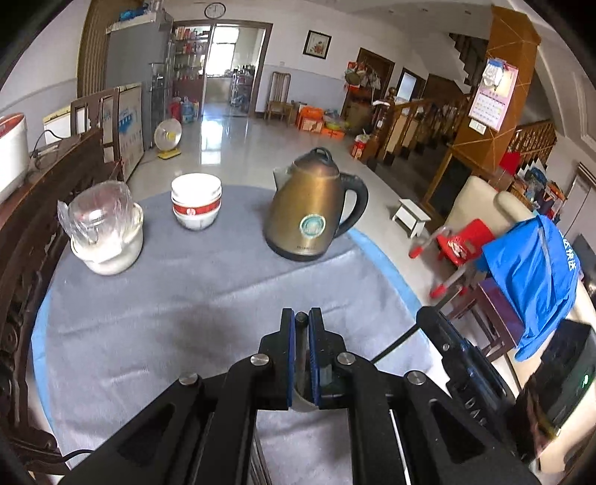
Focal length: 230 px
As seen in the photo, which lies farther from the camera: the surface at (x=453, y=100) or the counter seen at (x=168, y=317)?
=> surface at (x=453, y=100)
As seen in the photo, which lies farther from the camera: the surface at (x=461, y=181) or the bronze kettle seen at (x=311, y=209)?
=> surface at (x=461, y=181)
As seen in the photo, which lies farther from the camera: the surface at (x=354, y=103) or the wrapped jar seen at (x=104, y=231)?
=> surface at (x=354, y=103)
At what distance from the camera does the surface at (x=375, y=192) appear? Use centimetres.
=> 236.9
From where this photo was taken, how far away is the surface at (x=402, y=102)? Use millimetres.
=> 2318
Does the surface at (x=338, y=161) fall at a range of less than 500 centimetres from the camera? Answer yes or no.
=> Yes.
